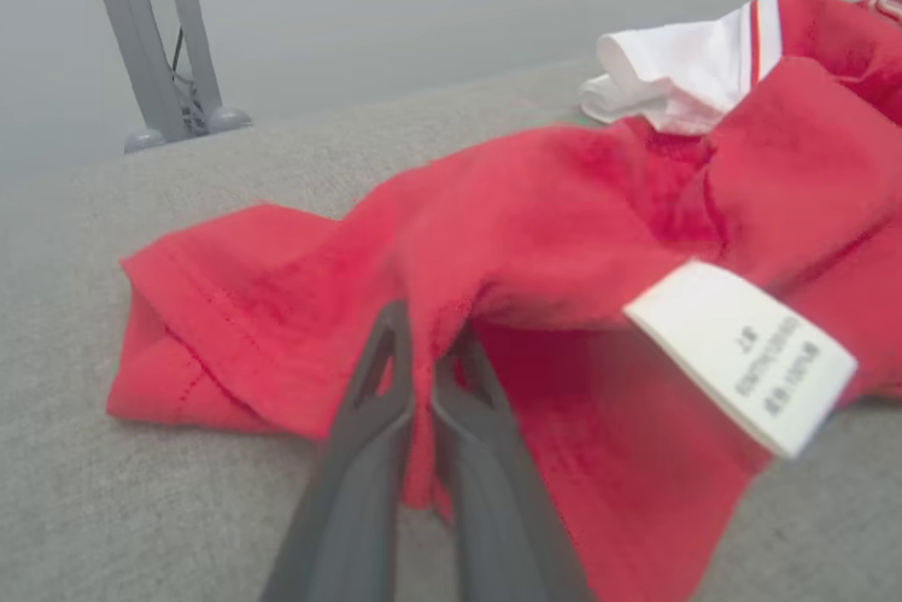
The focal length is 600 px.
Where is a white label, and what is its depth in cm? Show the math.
Position in the image: (767, 366)
Opposite edges: (658, 282), (827, 414)
Span in pixels = sqrt((827 - 658)^2 + (414 - 282)^2) = 214 px
Real span: about 3.3 cm
Distance from the camera = focal length * real span / span in pixels = 600 * 3.3 / 214 = 9.3 cm
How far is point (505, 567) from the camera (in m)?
0.06
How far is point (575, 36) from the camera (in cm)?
65.1
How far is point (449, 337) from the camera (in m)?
0.10
